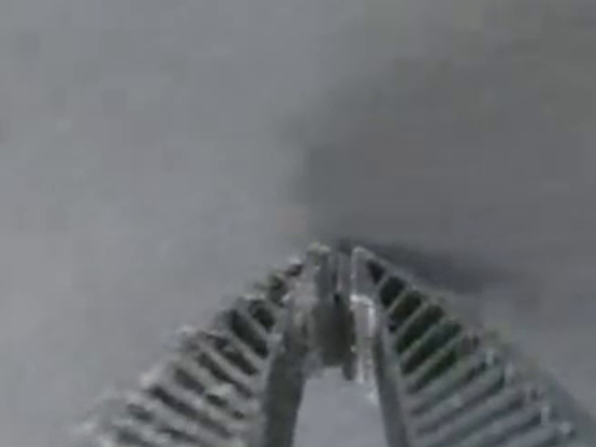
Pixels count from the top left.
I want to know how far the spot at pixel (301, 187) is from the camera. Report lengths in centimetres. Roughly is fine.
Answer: 12
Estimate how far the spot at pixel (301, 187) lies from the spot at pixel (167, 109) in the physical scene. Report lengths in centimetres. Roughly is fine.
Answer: 2
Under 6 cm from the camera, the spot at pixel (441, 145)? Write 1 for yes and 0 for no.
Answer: 0
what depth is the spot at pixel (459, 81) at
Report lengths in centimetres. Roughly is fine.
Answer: 11
